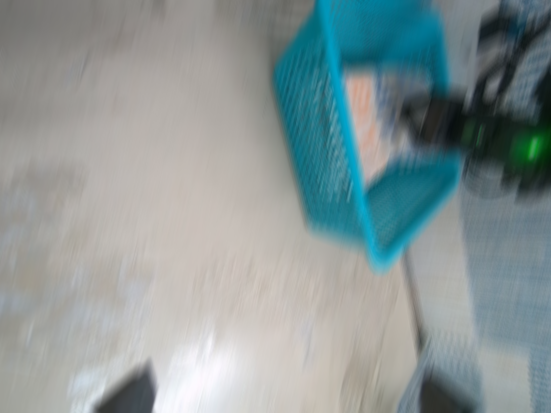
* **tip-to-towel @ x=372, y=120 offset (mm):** 127 right, 43 up, 356 forward
